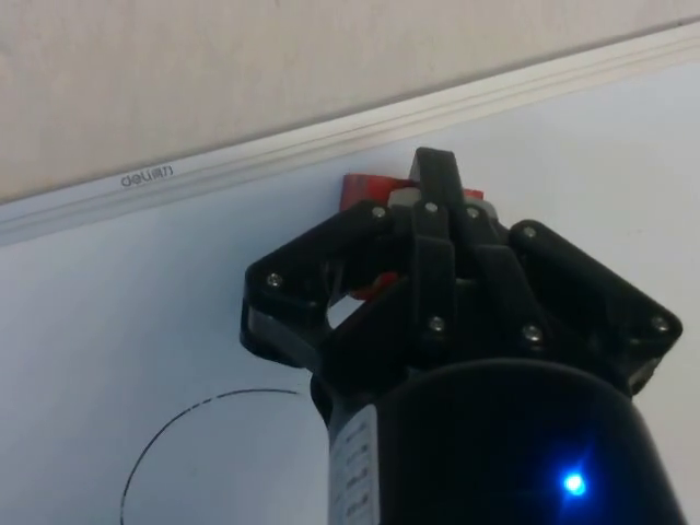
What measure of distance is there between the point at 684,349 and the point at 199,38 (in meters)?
0.308

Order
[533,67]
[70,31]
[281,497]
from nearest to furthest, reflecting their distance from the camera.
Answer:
[70,31]
[533,67]
[281,497]

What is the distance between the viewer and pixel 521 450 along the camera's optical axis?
10.7 centimetres

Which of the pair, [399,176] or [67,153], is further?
[399,176]

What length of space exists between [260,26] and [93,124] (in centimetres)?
7.8

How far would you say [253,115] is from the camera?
281mm

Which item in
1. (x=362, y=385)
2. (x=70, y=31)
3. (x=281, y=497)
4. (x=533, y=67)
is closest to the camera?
(x=362, y=385)

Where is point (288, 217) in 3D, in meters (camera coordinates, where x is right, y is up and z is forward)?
(-0.029, 0.026, 0.302)

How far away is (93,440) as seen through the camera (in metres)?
0.330

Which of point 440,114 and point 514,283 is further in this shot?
point 440,114

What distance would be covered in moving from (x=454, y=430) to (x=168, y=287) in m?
0.221

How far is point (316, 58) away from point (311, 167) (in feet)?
0.151

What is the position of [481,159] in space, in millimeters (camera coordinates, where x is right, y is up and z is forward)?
(60, 53, 308)

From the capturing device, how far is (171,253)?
0.299 metres

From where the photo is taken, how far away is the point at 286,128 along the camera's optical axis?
286 millimetres

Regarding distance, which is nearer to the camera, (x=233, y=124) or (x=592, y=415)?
(x=592, y=415)

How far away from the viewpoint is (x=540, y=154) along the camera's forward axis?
0.313 meters

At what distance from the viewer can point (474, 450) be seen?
0.107 metres

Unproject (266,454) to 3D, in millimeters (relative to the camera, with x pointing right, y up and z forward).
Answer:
(-46, -96, 355)

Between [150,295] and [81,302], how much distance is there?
0.030 m

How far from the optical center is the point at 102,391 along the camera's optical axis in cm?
32.0

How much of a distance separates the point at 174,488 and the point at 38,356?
0.101 metres

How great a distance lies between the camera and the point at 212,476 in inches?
13.94
